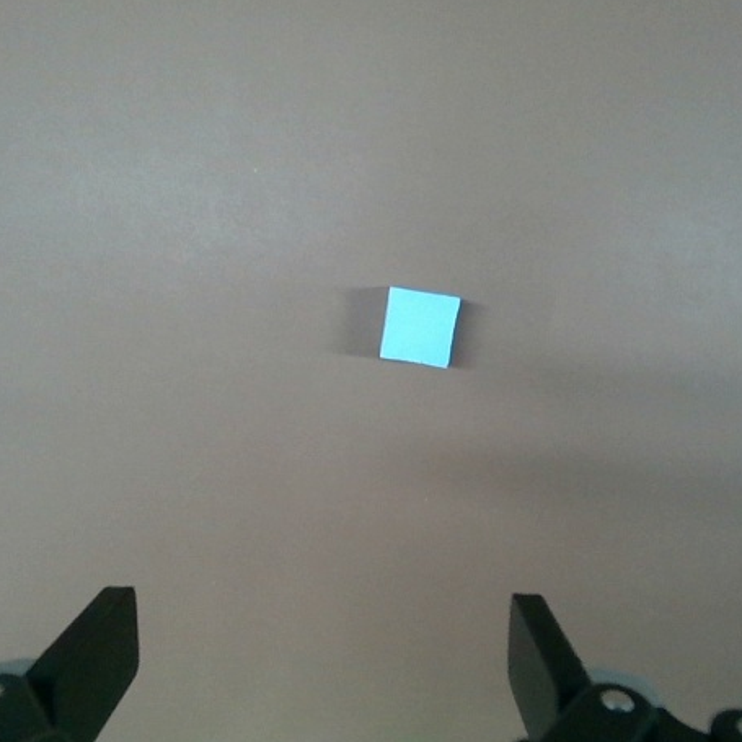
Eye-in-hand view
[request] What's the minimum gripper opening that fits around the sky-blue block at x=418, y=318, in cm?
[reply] 5.8 centimetres
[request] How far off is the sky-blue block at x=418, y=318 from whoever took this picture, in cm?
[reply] 53.2 centimetres
